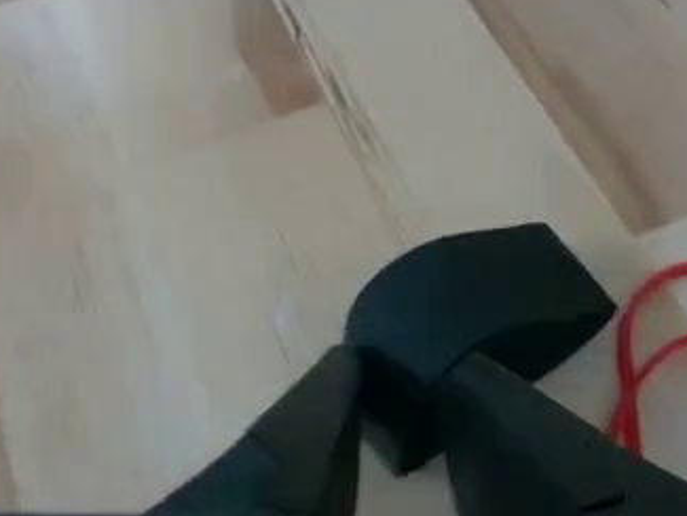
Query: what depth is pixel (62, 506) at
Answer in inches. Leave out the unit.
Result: 4.5
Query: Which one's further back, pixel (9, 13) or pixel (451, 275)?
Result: pixel (9, 13)
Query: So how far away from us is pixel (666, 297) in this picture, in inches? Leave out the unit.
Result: 5.1
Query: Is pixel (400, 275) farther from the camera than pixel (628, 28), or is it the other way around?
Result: pixel (628, 28)
